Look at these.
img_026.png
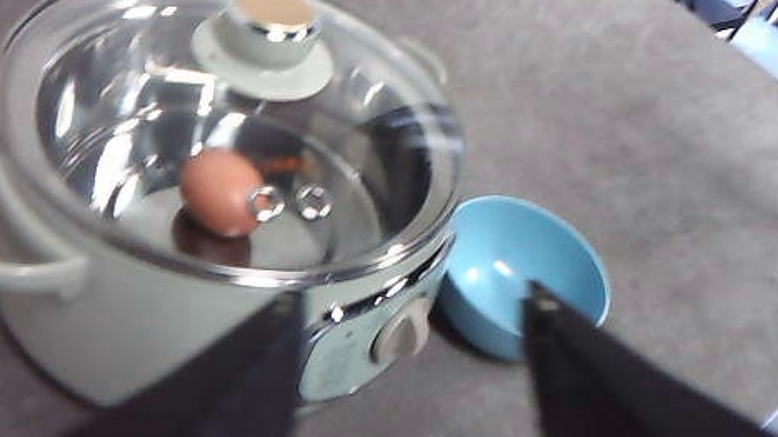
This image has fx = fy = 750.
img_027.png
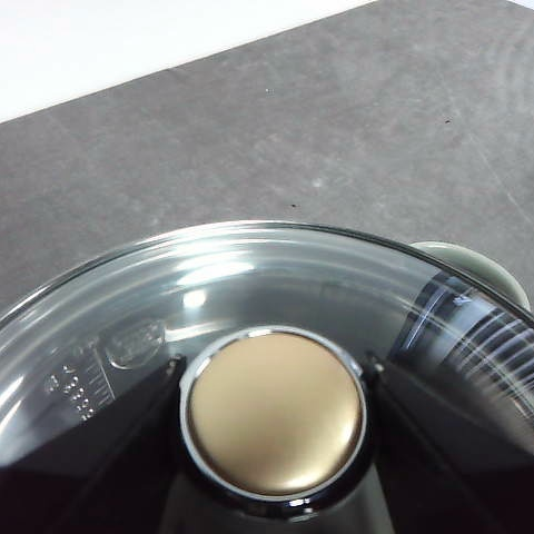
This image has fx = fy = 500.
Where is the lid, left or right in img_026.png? left
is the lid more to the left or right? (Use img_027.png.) right
